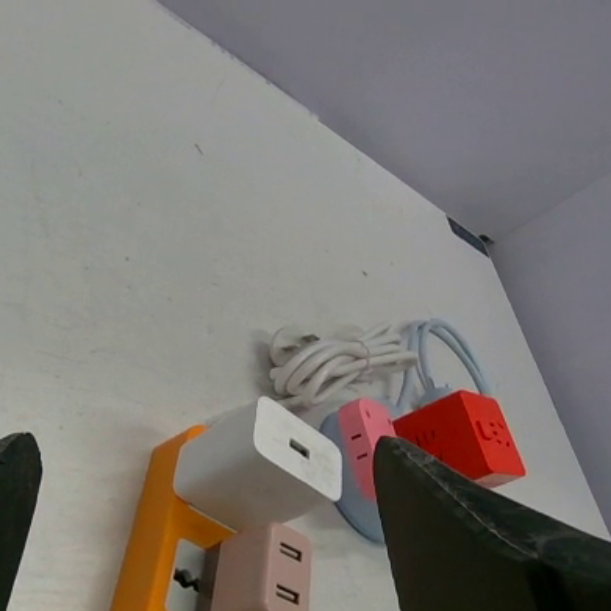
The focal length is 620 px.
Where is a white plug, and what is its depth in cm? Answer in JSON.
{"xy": [260, 468], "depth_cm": 25.4}
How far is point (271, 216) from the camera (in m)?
0.525
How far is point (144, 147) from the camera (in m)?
0.444
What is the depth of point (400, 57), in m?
0.671
